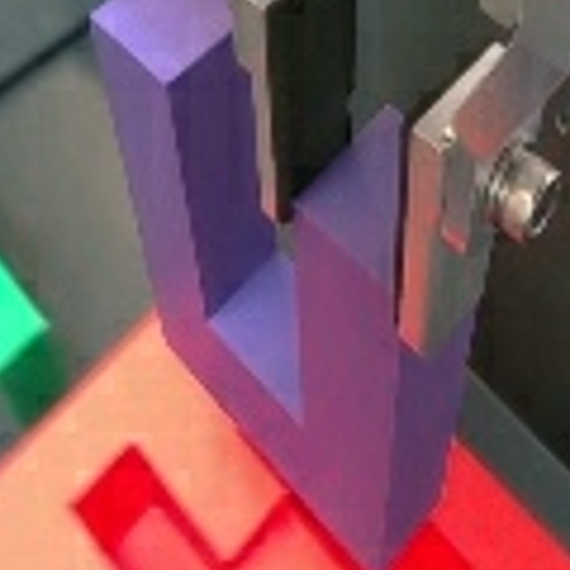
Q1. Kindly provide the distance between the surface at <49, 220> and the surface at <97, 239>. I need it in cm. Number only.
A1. 3.2

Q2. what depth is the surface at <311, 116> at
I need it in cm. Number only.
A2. 15.6

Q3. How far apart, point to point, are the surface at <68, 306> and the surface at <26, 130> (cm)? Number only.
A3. 11.4

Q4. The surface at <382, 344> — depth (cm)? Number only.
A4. 15.9

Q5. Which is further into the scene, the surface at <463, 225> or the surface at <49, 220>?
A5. surface at <49, 220>

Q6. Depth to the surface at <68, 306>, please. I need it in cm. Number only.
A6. 42.4

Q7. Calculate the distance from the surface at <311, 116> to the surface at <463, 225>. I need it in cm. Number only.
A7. 4.7

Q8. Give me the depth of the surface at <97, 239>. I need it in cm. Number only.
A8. 44.5

